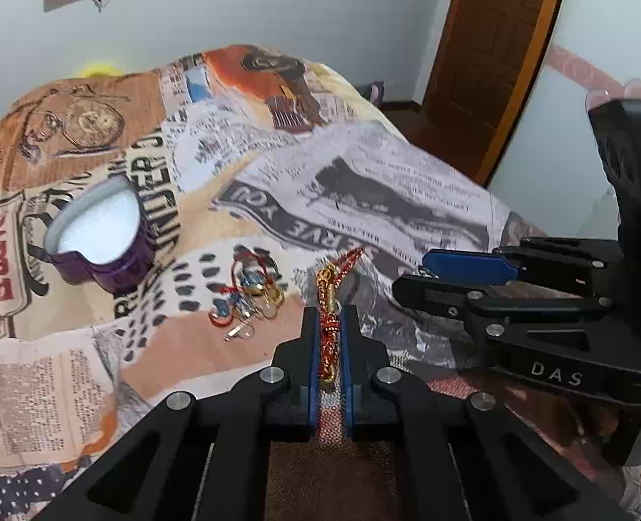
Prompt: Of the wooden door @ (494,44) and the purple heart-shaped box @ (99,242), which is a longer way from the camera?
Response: wooden door

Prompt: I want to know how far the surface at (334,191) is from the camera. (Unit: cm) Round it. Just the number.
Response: 27

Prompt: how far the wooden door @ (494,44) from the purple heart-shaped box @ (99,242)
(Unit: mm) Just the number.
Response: 2059

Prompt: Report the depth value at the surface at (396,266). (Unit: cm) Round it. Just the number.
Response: 19

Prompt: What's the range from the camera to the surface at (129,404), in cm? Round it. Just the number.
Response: 11

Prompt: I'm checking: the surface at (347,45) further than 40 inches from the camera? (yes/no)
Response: yes

